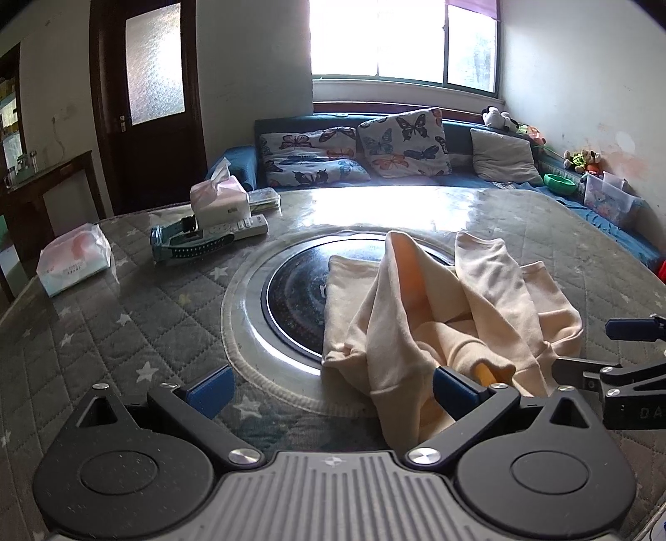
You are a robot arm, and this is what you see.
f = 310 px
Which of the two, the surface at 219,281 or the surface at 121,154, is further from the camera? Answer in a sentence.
The surface at 121,154 is the farther one.
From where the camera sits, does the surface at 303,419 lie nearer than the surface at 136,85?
yes
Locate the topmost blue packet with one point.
I'd need a view that shows the topmost blue packet, and this one doesn't.
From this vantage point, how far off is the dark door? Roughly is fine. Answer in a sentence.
That's 1.9 m.
